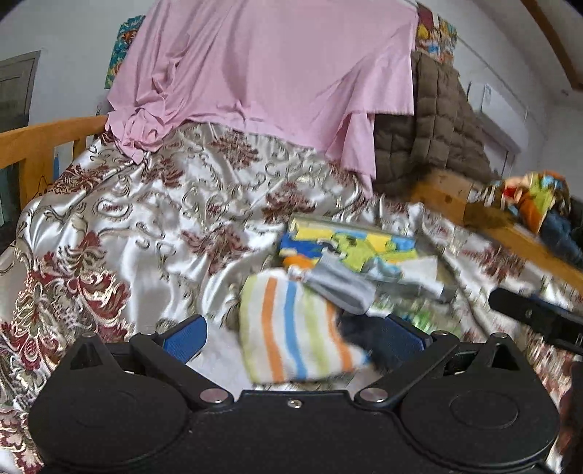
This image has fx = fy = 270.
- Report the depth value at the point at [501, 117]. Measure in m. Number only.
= 1.342
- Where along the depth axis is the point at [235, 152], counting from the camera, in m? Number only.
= 0.769
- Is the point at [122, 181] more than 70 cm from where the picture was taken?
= Nope
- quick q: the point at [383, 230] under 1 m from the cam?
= Yep
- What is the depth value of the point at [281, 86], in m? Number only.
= 1.031
